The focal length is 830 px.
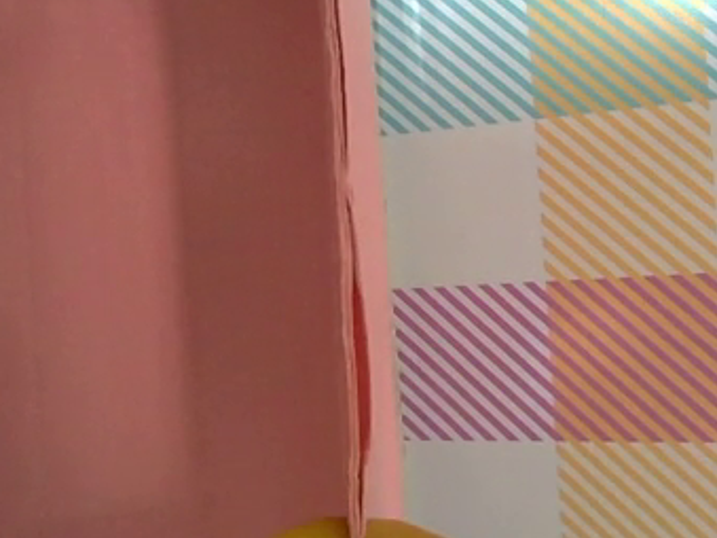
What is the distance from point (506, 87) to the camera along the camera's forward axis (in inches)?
17.47

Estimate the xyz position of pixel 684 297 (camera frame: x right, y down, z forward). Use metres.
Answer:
(0.164, 0.014, 0.420)

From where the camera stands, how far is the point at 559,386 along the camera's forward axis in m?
0.444

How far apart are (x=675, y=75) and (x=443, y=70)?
4.70 inches

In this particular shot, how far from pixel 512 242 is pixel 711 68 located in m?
0.130

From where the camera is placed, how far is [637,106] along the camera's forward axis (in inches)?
16.62

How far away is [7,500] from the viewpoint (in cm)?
17.3

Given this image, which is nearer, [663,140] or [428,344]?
[663,140]

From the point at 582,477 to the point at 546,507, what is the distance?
2.6 centimetres

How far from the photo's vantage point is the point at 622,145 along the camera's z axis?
42.6cm

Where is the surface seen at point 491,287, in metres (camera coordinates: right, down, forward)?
(0.072, 0.010, 0.453)

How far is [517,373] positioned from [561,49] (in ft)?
0.567

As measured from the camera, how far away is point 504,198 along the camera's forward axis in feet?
1.467

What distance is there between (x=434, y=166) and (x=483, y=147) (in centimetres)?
2.9

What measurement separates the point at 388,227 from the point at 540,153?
0.092 metres

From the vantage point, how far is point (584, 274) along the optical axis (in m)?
0.436

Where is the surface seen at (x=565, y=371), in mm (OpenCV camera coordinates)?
(110, 54, 443)

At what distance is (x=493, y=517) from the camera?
460 mm

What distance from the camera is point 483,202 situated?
0.451 meters
